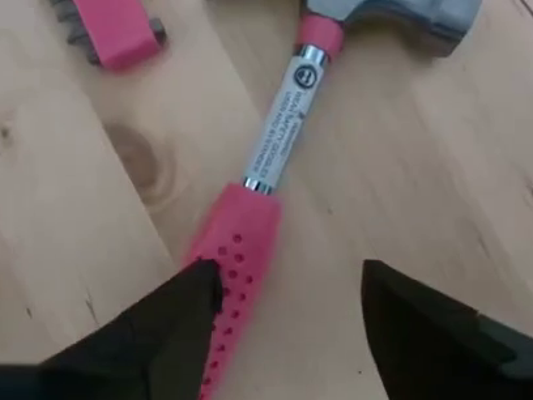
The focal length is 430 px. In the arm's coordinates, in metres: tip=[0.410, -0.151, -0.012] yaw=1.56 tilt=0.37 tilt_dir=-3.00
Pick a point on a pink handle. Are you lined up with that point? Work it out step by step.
Pink handle: at (235, 239)
Spot straight below the gripper: (286, 275)
Offset right in the image: about -0.012 m
Offset up in the image: about 0.010 m
Image right, in the arm's axes = (cos(yaw), sin(yaw)) = (cos(1.56), sin(1.56)) = (0.011, 1.000)
Image up, in the arm's axes = (-sin(yaw), cos(yaw)) = (-1.000, 0.011)
Move = offset right * image right + offset up * image up = -0.012 * (0.011, 1.000) + 0.010 * (-1.000, 0.011) = (-0.010, -0.012) m
New position = tip + move = (0.410, -0.151) + (-0.010, -0.012) = (0.400, -0.163) m
Length of the move = sqrt((-0.010)^2 + (-0.012)^2) = 0.016 m
Lined up (within 0.02 m)? 0.016 < 0.02, so yes
